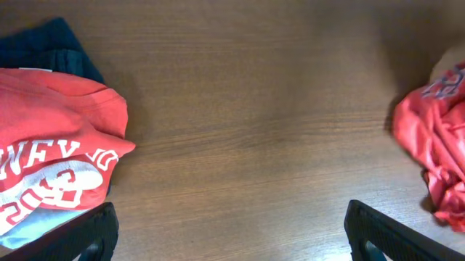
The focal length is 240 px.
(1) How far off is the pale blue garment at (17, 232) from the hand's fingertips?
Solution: Approx. 30.0 centimetres.
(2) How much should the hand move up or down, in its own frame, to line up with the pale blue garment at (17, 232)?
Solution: 14.3 centimetres down.
